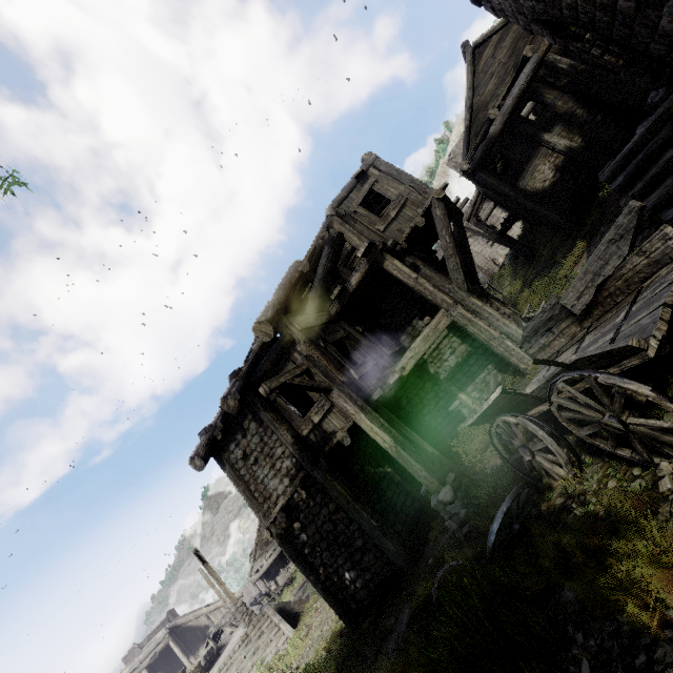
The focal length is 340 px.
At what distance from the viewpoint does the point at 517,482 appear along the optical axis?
501 cm

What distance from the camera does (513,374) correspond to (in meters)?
9.91

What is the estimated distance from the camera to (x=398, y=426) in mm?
7512

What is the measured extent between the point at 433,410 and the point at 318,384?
6.79 meters

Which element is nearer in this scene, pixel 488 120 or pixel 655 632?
pixel 655 632

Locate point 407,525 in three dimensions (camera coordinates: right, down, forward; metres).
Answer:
(1.76, 4.68, 8.35)

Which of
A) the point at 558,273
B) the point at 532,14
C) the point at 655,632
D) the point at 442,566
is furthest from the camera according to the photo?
the point at 558,273

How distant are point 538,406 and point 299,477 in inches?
249

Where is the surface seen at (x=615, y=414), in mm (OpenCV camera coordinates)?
(2562, 719, 3088)

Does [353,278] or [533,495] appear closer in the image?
[533,495]

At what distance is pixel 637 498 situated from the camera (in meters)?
2.96

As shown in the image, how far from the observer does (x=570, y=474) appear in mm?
4152

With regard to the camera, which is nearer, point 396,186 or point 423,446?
point 423,446

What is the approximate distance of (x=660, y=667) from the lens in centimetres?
219

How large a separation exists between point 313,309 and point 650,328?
855 centimetres

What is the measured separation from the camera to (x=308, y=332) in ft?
29.4

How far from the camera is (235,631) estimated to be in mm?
22156

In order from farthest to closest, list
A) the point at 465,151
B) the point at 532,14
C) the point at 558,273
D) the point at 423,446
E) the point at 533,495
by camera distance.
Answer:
the point at 465,151 → the point at 558,273 → the point at 532,14 → the point at 423,446 → the point at 533,495

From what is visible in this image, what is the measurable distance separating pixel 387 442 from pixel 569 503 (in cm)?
294

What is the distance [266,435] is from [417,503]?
4561 millimetres

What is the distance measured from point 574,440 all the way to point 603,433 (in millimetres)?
618

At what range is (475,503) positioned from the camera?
18.1 feet

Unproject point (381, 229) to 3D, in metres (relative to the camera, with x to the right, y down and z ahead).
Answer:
(1.57, -3.75, 11.81)
